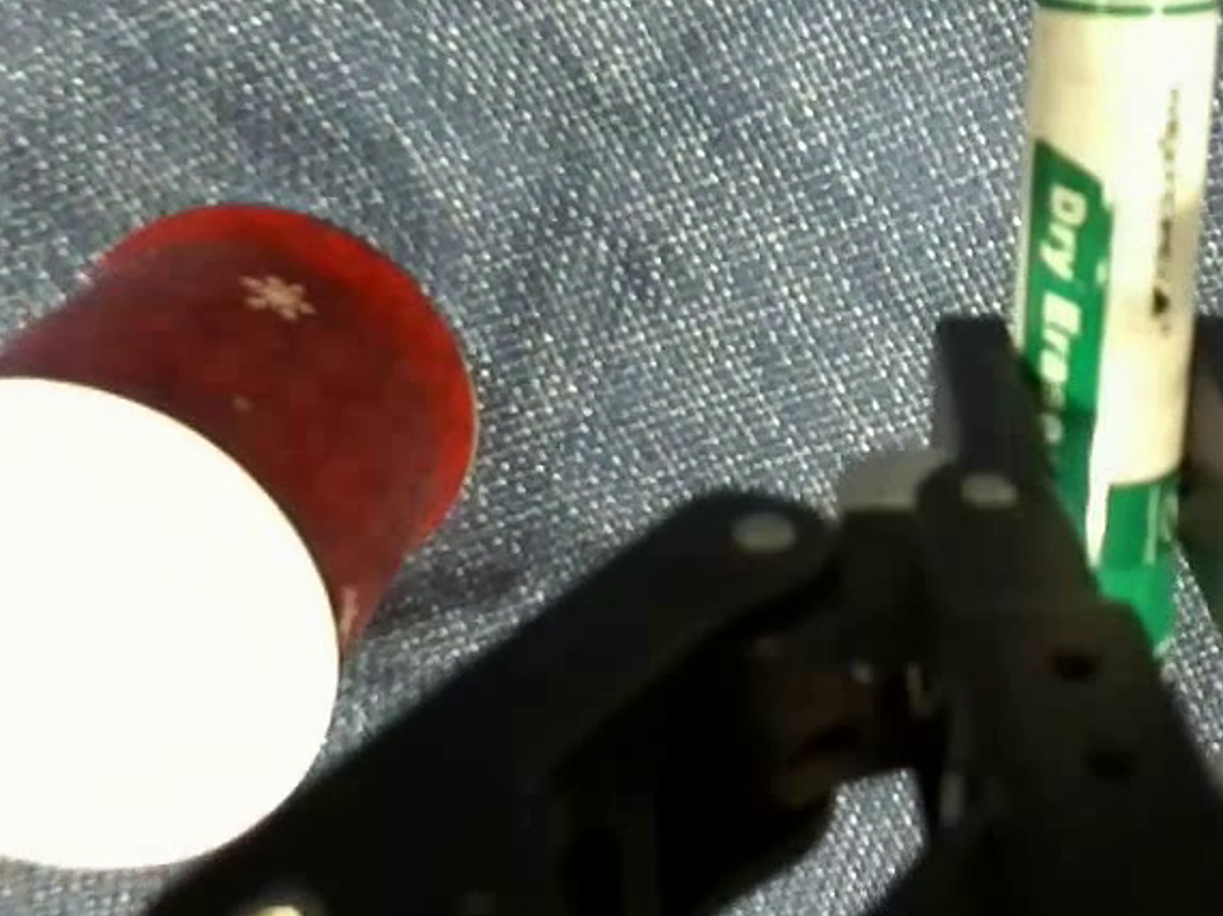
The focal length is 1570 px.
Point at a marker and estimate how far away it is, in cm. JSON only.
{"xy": [1144, 161], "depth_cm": 15.0}
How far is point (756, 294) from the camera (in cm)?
32.3
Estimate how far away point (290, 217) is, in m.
0.322
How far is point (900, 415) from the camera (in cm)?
32.9
